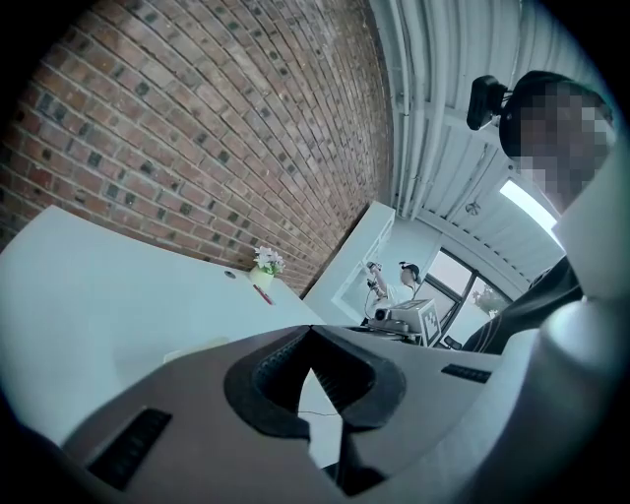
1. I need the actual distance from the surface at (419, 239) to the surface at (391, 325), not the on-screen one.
9.2 ft.
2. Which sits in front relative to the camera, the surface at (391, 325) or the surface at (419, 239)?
The surface at (391, 325).
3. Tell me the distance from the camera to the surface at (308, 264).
4.4 ft.
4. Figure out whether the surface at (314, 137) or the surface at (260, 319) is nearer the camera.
The surface at (260, 319).
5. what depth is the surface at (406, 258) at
7.6 ft.
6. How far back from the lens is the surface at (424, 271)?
7.2 ft.
